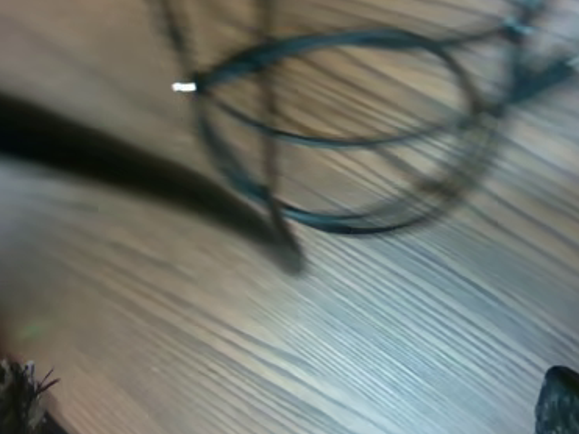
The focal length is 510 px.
### Range to point (383, 378)? (in centimeters)
25.7 cm

### Between point (375, 278) and point (58, 30), which is at greater depth?
point (58, 30)

### Which one is more distant from the lens: point (108, 108) or point (280, 2)?
point (108, 108)

### Roughly how far is point (58, 30) from point (108, 108) in the actual scene? (in centimeters)
6.6 cm

### I'd like to know which is nearer the camera: point (100, 10) or point (431, 183).
point (431, 183)

### How distant is point (431, 183) from point (375, 278)? (in centimeters)
5.5 cm

